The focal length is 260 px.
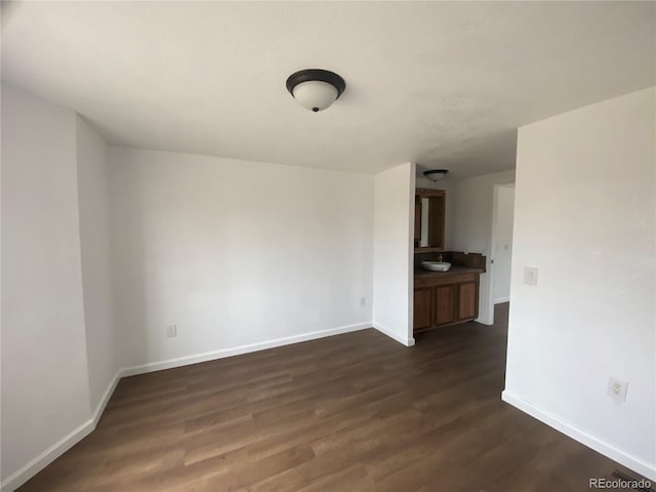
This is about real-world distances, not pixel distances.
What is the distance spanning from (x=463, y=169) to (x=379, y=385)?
9.69ft

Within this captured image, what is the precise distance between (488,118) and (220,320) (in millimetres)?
3185

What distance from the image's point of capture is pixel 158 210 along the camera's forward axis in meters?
2.65

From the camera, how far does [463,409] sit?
6.97 ft

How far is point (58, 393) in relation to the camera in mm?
1675

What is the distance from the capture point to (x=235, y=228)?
2977 mm

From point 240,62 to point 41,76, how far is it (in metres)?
1.10

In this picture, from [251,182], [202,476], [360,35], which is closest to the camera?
[360,35]

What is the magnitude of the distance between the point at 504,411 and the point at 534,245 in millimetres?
1360

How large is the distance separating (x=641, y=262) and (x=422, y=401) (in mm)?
1758

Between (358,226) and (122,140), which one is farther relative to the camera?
(358,226)

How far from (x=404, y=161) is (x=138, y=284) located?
318 centimetres

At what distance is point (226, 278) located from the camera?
9.75ft

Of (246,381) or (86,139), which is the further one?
(246,381)

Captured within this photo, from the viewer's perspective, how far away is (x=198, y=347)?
2898 millimetres

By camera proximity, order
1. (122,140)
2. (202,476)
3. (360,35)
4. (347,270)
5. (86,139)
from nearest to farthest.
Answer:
1. (360,35)
2. (202,476)
3. (86,139)
4. (122,140)
5. (347,270)

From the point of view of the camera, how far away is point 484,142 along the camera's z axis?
246 centimetres

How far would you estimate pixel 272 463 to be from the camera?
164 cm

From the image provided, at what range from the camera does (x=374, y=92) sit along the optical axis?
5.02 ft

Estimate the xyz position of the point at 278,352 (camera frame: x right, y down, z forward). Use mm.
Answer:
(-602, 1285, 3141)

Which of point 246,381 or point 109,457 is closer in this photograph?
point 109,457

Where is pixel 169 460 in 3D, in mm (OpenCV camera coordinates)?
(-1016, 1377, 1663)

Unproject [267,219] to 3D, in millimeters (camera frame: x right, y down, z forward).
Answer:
(-735, -315, 3125)
